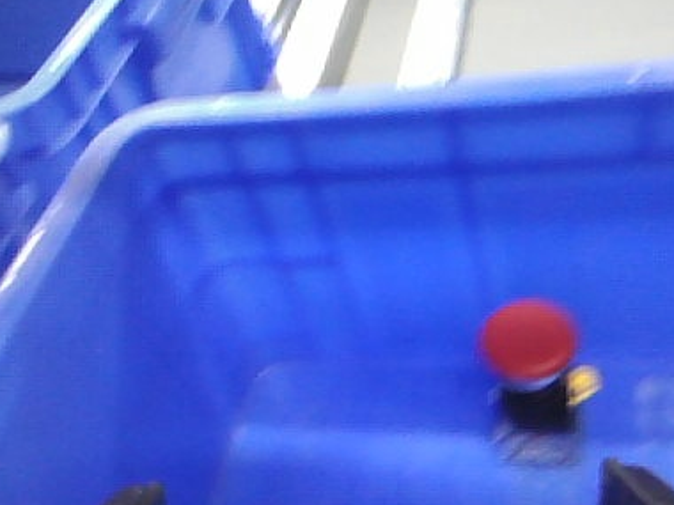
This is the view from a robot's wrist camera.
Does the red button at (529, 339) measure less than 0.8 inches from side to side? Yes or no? no
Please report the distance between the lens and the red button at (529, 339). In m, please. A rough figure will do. Its depth is about 0.33 metres.
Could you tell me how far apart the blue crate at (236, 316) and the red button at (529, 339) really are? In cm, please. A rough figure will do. It's about 15 centimetres.
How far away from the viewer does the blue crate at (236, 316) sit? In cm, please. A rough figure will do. I'd estimate 41 centimetres.
